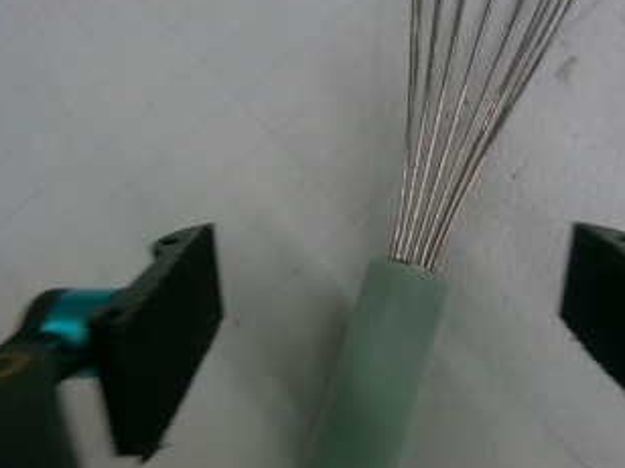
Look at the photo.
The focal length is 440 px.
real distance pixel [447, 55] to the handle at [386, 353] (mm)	105
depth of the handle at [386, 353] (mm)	104
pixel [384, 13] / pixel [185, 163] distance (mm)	88
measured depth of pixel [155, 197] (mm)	151
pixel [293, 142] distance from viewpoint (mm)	148
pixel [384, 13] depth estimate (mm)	155
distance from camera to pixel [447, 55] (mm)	148
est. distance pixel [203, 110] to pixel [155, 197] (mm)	34
